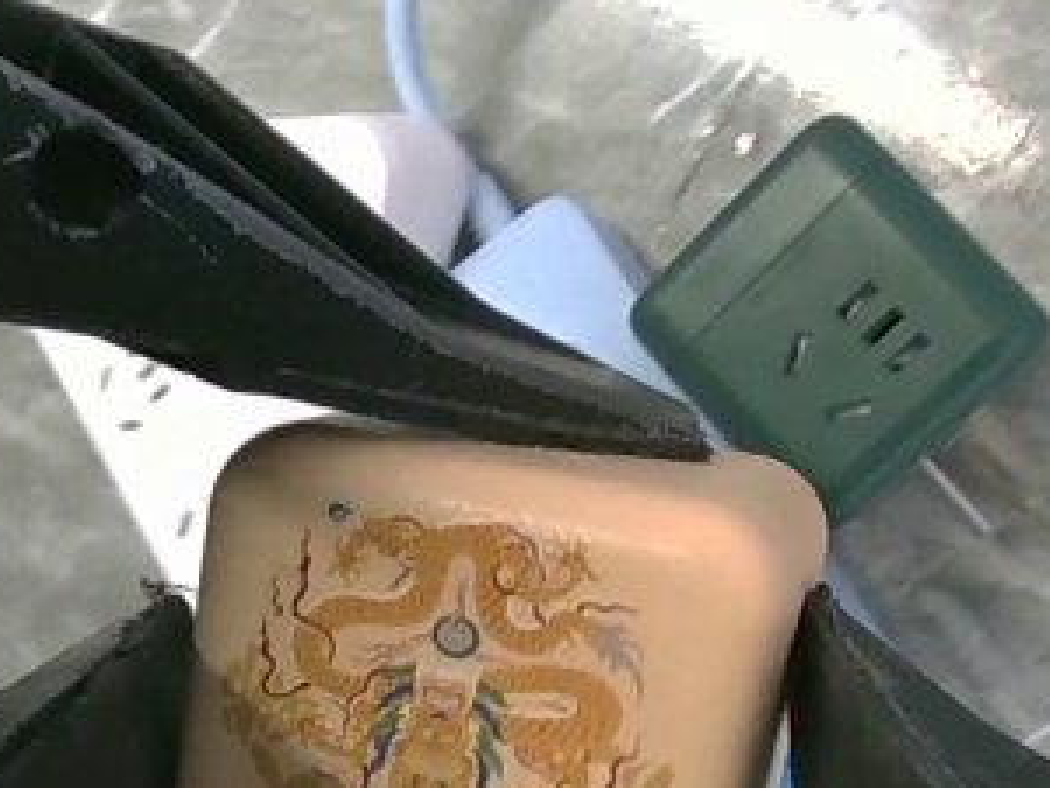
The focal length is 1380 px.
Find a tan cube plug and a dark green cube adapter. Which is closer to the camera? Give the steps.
Tan cube plug: pixel (495, 744), depth ≈ 12.5 cm
Dark green cube adapter: pixel (841, 341), depth ≈ 24.3 cm
Depths: 12.5 < 24.3
Closer to the camera: tan cube plug
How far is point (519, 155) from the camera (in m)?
0.33
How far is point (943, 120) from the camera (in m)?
0.29
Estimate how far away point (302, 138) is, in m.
0.29
